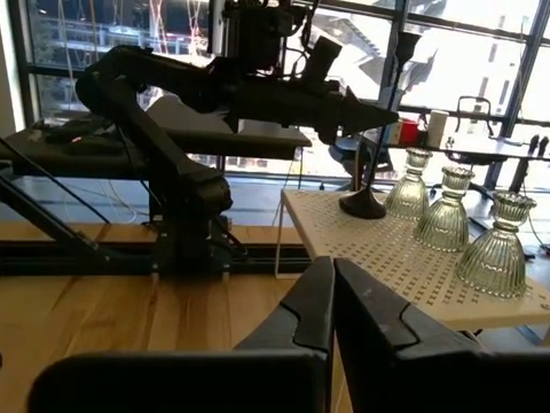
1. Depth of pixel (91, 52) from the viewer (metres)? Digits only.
3.12
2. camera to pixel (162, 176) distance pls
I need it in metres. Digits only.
0.59
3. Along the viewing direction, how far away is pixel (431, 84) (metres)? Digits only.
3.42
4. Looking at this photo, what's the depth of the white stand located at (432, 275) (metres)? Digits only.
0.36
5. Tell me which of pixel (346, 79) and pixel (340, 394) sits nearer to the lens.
pixel (340, 394)
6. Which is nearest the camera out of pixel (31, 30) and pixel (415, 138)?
pixel (415, 138)
